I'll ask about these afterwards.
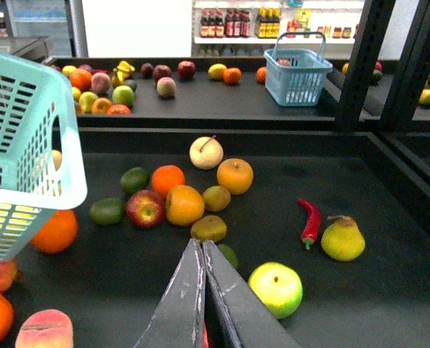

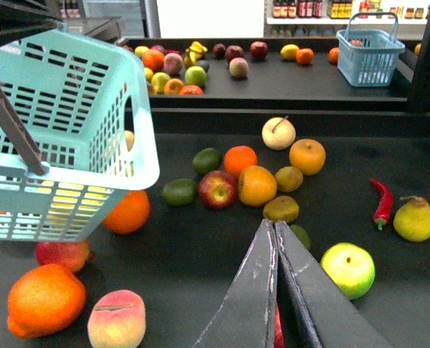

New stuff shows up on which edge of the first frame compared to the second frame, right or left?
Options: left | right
right
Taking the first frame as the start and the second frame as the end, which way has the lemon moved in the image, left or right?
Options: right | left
right
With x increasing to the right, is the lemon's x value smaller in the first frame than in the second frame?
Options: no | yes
yes
